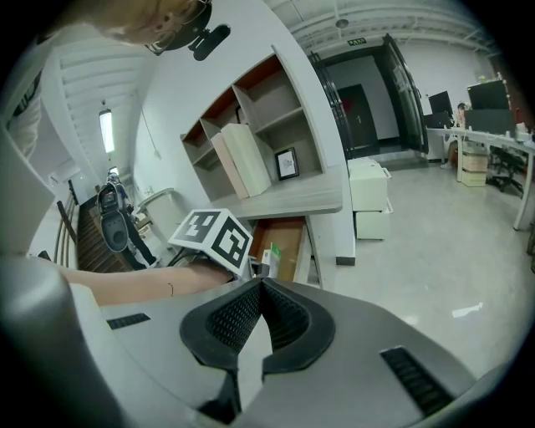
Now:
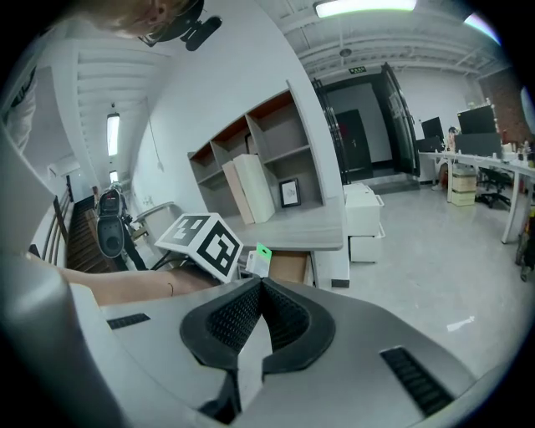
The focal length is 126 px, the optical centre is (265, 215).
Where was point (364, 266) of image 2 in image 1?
[371, 243]
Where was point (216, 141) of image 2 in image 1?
[207, 118]
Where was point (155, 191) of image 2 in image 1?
[155, 179]
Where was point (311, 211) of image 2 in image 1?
[309, 179]
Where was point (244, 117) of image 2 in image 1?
[231, 88]
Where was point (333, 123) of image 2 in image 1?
[335, 99]
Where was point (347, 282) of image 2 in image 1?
[352, 259]
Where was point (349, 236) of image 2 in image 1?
[355, 212]
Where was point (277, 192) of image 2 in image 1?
[273, 164]
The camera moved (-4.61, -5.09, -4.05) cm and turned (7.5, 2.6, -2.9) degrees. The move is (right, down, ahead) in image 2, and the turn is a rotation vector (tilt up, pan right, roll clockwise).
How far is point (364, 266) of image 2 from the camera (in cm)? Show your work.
Same point in image 1: (371, 243)
Lens distortion: too large to triangulate
Estimated depth ≈ 88.9 cm
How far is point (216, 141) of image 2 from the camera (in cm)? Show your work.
Same point in image 1: (207, 118)
Lens distortion: too large to triangulate
Estimated depth ≈ 73.5 cm
